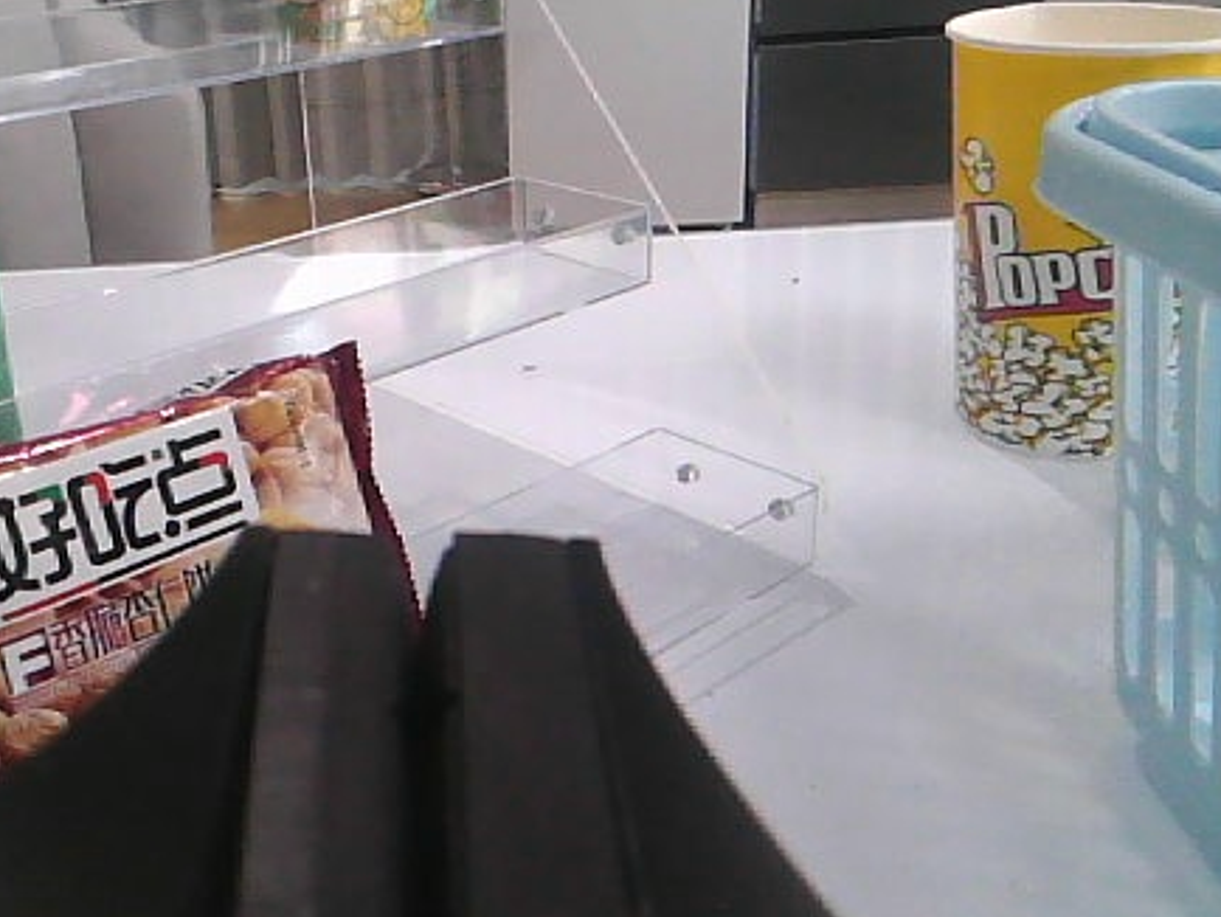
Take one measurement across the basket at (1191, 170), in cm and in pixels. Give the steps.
Physical size ~ 20.1 cm
Edges: (1178, 82), (1178, 811)
Size in pixels = 811 - 82 = 729 px
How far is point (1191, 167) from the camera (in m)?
0.311
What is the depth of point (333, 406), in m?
0.398
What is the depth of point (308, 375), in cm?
39.4
